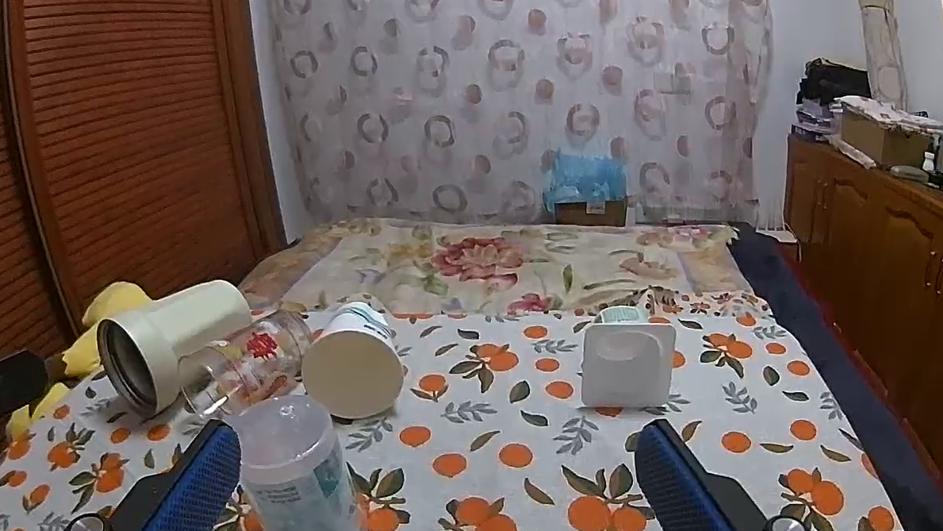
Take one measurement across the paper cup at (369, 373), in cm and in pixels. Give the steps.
Real size ≈ 6.8 cm
Endpoints: (320, 338), (398, 394)
Size in the image = √((398 − 320)² + (394 − 338)²) = 96 px
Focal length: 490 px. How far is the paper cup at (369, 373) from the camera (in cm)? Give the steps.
Depth = focal length × real size / size in the image = 490 × 6.8 / 96 = 34.7 cm
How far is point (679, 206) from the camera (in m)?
1.970
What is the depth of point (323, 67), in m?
2.128
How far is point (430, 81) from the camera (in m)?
2.061
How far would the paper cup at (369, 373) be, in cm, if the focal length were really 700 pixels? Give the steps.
Depth = focal length × real size / size in the image = 700 × 6.8 / 96 = 49.6 cm
